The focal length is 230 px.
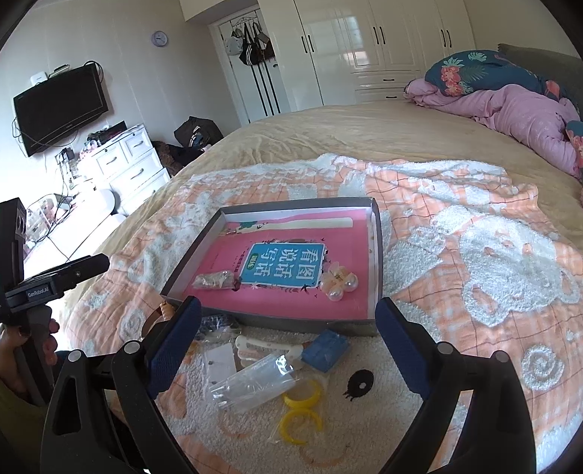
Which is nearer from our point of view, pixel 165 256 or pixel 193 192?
pixel 165 256

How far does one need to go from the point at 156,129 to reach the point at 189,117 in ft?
1.515

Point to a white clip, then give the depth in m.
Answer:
(252, 347), 0.225 m

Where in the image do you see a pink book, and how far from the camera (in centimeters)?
(290,291), 30.7 centimeters

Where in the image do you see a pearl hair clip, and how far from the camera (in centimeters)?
(337, 283), 26.7 centimeters

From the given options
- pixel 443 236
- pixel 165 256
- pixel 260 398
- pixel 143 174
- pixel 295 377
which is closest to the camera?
pixel 260 398

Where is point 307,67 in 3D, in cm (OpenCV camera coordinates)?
(18.7, -190.2, 207.0)

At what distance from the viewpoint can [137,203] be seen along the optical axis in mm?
1344

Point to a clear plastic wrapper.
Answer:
(252,384)

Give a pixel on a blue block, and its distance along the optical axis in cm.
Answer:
[326,347], 20.9 cm

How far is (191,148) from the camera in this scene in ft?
6.383

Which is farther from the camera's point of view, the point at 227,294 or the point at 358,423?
the point at 227,294

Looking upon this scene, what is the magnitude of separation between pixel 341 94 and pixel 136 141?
213.4 cm

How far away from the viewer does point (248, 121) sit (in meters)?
3.273

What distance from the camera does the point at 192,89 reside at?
2.179 m

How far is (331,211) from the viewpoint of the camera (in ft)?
1.326

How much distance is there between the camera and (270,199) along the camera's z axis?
521mm

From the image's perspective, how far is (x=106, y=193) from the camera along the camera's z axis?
3.552ft

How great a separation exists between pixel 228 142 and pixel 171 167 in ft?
2.393

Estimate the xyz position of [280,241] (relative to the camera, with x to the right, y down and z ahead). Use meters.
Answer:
(-0.018, 0.008, 0.388)

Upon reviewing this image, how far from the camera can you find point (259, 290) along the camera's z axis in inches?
12.46

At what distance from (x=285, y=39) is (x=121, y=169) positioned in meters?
2.162
